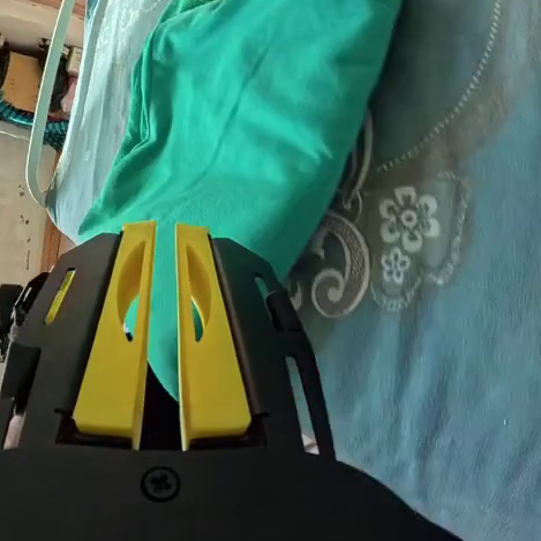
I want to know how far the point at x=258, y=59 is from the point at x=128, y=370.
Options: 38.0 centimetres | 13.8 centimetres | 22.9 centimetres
22.9 centimetres
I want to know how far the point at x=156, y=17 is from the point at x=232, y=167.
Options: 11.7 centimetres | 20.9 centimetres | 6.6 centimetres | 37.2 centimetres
37.2 centimetres
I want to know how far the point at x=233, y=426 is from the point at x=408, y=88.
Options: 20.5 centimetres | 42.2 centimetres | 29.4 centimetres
20.5 centimetres
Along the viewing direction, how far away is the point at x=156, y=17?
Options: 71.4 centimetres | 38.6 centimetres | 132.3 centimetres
38.6 centimetres
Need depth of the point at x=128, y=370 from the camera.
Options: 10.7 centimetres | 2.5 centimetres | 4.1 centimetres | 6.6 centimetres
6.6 centimetres
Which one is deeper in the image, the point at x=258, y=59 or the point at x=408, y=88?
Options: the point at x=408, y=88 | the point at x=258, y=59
the point at x=258, y=59
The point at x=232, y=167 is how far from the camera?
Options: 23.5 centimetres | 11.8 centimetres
23.5 centimetres
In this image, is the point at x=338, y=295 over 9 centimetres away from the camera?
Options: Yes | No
Yes
